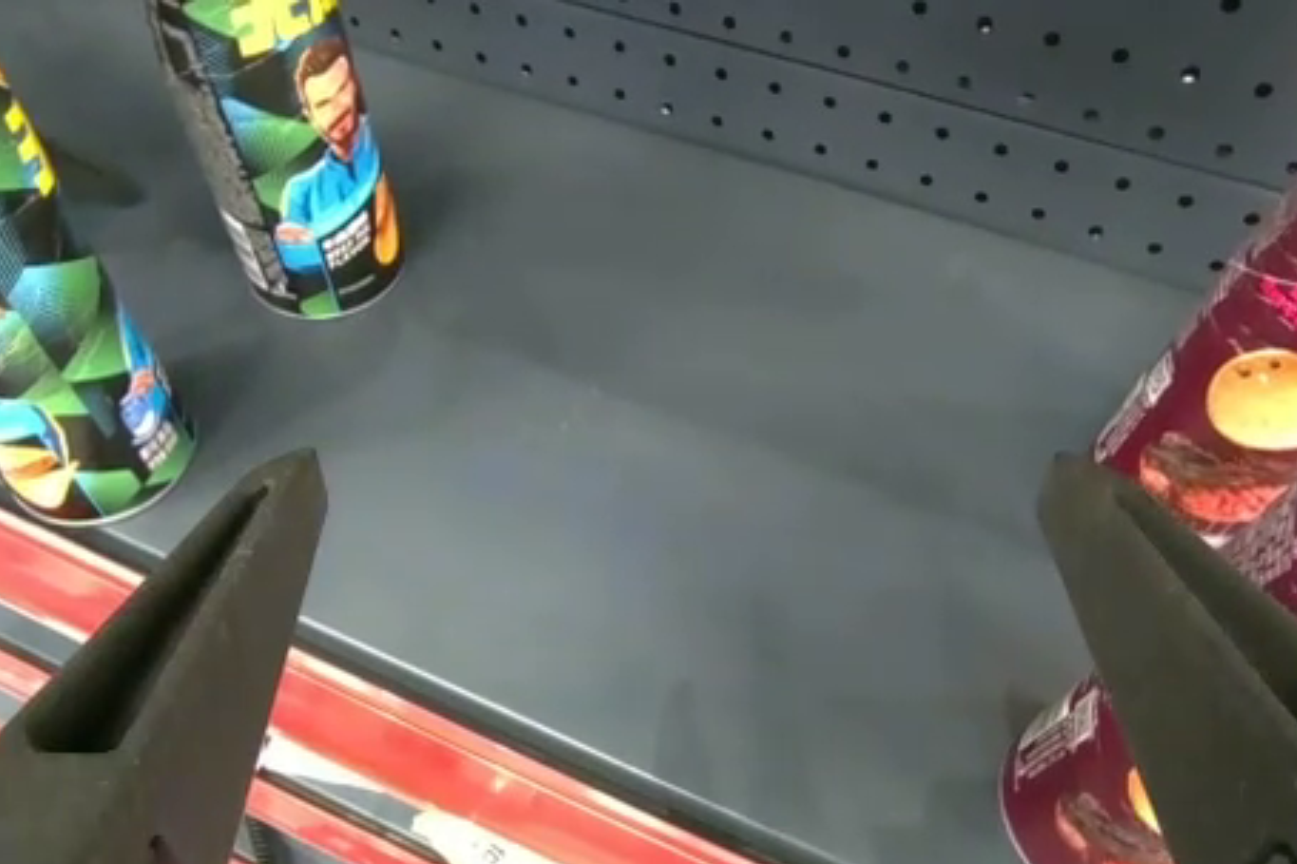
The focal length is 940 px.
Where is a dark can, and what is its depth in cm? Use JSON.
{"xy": [257, 58], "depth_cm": 28.6}
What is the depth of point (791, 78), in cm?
40.0
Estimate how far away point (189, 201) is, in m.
0.42
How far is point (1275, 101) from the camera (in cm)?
33.1
